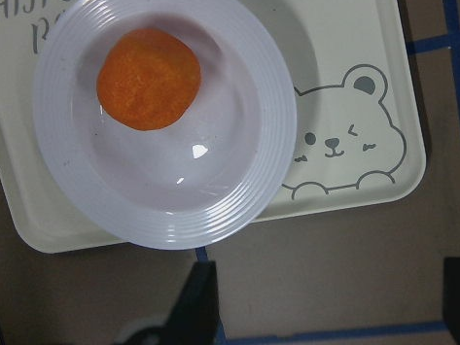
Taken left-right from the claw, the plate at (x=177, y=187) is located 11.7 cm to the left.
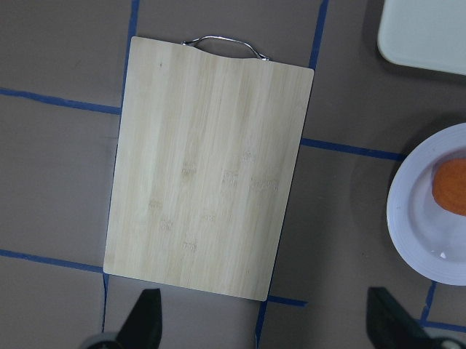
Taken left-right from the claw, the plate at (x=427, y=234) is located 25.4 cm to the right.
